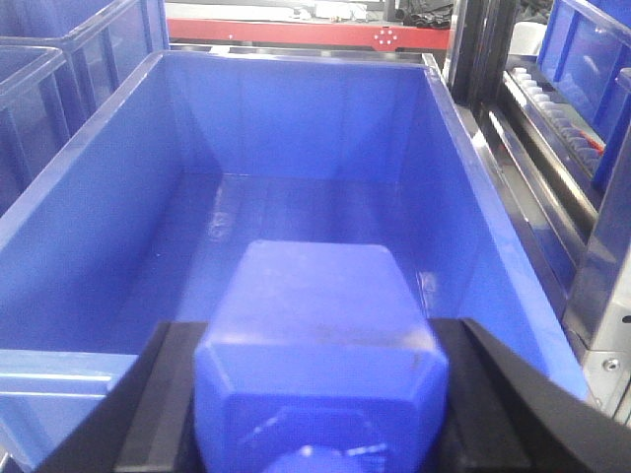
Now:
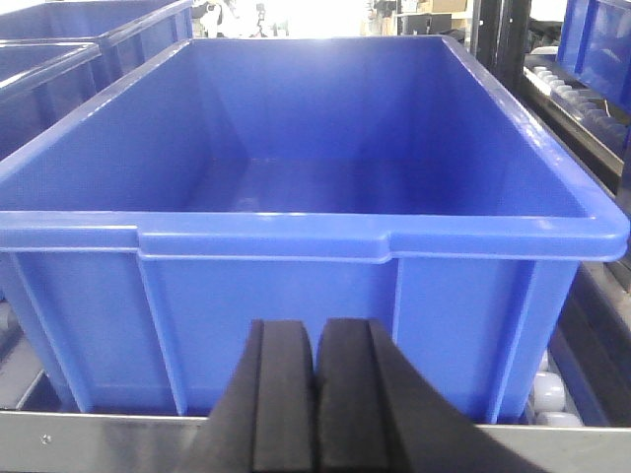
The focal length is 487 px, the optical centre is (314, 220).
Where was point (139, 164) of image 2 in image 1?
[109, 211]
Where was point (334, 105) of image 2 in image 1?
[312, 127]
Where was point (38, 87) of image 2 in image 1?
[0, 113]
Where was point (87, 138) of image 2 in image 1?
[55, 209]
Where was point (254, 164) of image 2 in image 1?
[228, 180]
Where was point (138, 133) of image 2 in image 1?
[108, 180]
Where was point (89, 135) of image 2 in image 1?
[57, 204]
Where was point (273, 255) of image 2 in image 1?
hidden
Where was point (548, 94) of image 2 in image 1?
[523, 106]
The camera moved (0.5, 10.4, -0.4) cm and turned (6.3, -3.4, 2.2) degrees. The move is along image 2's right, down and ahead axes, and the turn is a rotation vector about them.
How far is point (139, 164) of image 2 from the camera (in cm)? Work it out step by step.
Same point in image 1: (109, 211)
Lens distortion: small
With the camera's turn undone = (109, 211) rotated by (-6.3, 3.4, -2.2) degrees = (142, 271)
Disparity in y = 271 - 164 = 107 px
Pixels from centre = 271 - 220 = 51 px
Depth = (focal length * move down - pixels from centre * move ahead) / disparity = (487 * 10.4 - 51 * (-0.4)) / 107 = (5064.8 - (-20.4)) / 107 = 5085.2 / 107 = 47.5 cm
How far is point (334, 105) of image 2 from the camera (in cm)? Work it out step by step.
Same point in image 1: (312, 127)
Lens distortion: small
With the camera's turn undone = (312, 127) rotated by (-6.3, 3.4, -2.2) degrees = (338, 181)
Disparity in y = 181 - 105 = 76 px
Pixels from centre = 181 - 220 = -39 px
Depth = (focal length * move down - pixels from centre * move ahead) / disparity = (487 * 10.4 - (-39) * (-0.4)) / 76 = (5064.8 - 15.6) / 76 = 5049.2 / 76 = 66.4 cm
